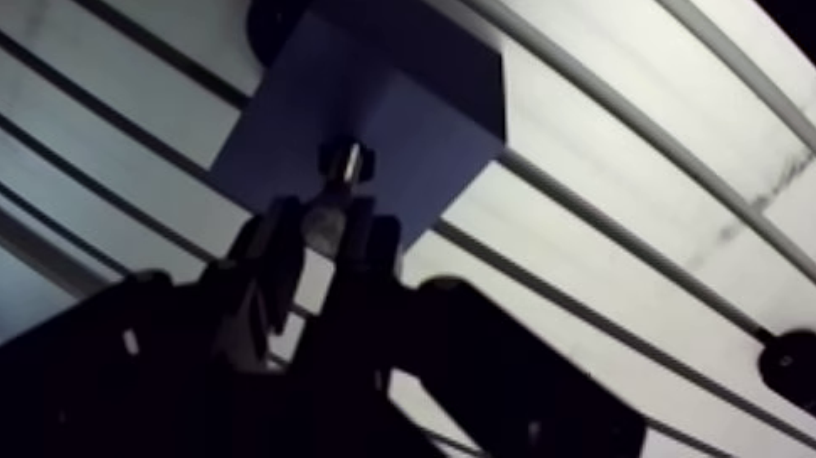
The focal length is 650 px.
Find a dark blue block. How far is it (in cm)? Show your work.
Pixel: (382, 76)
Edge pixels: (271, 67), (473, 176)
Size in the image = √((473 - 271)² + (176 - 67)²) = 230 px
Real size ≈ 7.3 cm
Distance from the camera = focal length · real size / size in the image = 650 · 7.3 / 230 = 20.6 cm
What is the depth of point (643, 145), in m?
0.28
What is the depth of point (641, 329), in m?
0.34
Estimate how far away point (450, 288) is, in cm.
12.9
